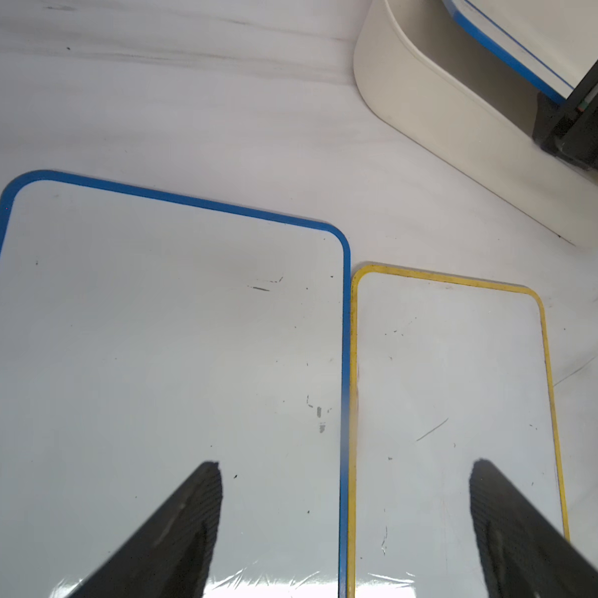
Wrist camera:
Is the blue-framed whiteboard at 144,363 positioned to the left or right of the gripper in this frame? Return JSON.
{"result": "left"}

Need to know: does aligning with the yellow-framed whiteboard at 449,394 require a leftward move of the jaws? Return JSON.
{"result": false}

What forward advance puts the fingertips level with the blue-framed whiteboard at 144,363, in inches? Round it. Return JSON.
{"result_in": 4}

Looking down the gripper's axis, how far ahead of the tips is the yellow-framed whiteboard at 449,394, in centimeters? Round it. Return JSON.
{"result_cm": 15}

